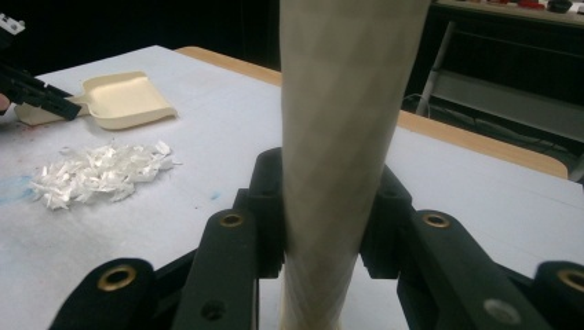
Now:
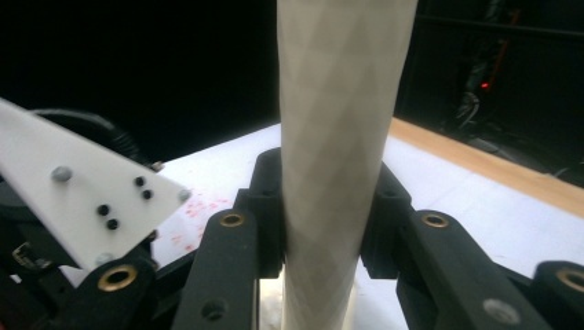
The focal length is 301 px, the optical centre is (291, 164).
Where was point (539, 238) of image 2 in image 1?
[262, 101]
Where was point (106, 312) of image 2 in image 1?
on the gripper
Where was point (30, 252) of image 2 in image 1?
out of view
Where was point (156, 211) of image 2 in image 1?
out of view
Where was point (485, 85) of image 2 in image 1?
hidden
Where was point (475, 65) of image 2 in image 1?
hidden
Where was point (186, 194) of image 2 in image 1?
out of view
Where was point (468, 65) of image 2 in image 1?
hidden
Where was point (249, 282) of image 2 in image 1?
on the gripper
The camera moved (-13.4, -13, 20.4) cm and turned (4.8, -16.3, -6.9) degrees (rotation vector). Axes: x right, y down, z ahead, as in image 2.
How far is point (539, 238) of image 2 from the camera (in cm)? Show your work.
In image 1: (262, 101)
Lens distortion: small
With the camera's turn undone = (262, 101) rotated by (-4.8, 16.3, 6.9) degrees = (354, 128)
Shift in x = 354 - 539 = -185 px
Pixels from centre = 354 - 291 = 63 px
Depth = (focal length * move right - pixels from centre * move ahead) / shift = (301 * (-13.4) - 63 * 20.4) / (-185) = (-4033.4 - 1285.2) / (-185) = -5318.6 / (-185) = 28.7 cm
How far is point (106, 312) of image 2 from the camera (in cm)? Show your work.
In image 1: it moves with the camera, so can't triangulate
Depth by eye ~ 5.0 cm
